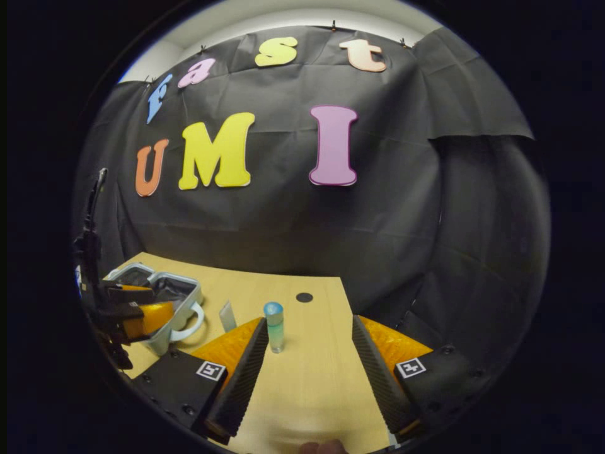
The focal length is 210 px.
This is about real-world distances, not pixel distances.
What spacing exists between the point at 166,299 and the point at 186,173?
577 mm

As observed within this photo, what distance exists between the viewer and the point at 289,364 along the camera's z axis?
14.90 inches

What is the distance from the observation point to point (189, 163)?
754mm

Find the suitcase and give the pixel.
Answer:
(190, 291)

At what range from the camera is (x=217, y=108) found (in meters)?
0.692

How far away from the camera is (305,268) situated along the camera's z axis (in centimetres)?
83.8

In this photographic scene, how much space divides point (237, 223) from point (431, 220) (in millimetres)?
811

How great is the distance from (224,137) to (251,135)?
11.6 centimetres

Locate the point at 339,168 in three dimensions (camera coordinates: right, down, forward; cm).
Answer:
(13.5, -24.7, 72.3)

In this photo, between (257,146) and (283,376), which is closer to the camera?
(283,376)

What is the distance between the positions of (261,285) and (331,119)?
759mm

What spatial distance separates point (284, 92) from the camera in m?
0.665

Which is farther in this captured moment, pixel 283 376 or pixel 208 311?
pixel 208 311

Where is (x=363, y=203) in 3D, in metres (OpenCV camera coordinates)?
(0.233, -0.106, 0.761)

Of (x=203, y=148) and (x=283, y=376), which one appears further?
(x=203, y=148)

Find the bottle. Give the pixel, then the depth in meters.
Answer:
[275, 326], 0.382 meters

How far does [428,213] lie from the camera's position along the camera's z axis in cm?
76.0

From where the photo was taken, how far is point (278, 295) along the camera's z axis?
2.255 ft

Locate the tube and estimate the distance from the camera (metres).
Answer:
(228, 314), 0.384 metres

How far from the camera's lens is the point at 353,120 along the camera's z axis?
67.5 cm
